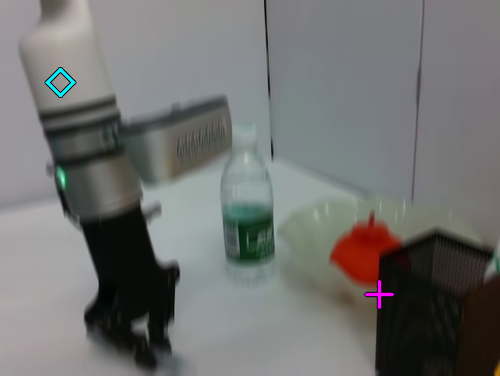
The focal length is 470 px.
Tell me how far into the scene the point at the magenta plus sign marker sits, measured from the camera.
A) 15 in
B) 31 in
A) 15 in
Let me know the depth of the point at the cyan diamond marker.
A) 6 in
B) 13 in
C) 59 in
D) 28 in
B) 13 in
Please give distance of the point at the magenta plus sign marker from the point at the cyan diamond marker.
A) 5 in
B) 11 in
B) 11 in
